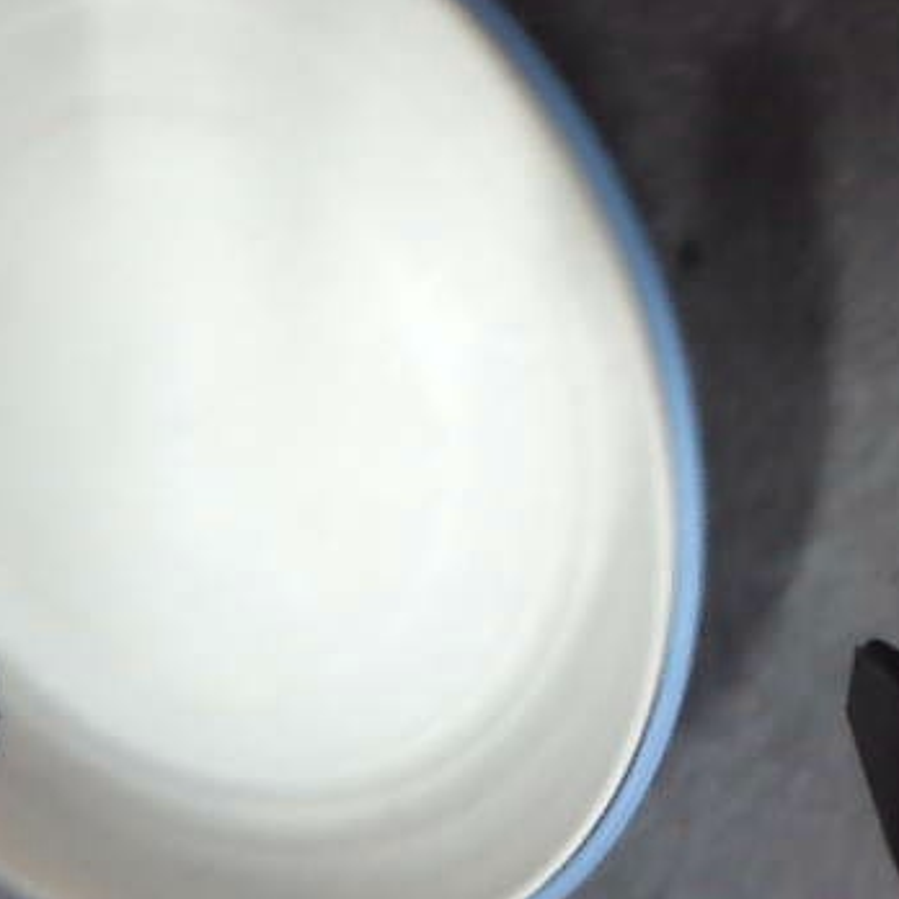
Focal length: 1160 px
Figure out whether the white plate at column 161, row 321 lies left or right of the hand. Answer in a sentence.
The lateral correction needed for the white plate at column 161, row 321 is to the left.
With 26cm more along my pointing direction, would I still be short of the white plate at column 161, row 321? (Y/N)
N
